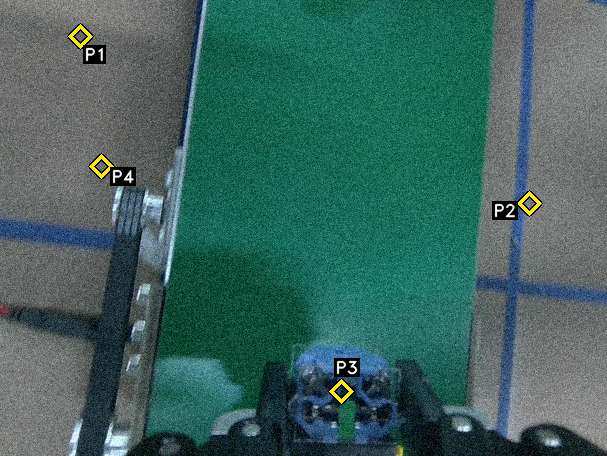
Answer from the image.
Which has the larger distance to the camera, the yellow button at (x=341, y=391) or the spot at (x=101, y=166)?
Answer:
The spot at (x=101, y=166), by depth.
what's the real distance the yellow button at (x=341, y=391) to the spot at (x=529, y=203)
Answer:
roughly 10.3 inches
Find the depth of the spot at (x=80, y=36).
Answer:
The depth is 9.5 inches.
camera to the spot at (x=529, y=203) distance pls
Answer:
Looks like 13.0 inches.
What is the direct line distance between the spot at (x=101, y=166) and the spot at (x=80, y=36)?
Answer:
Looks like 2.9 inches.
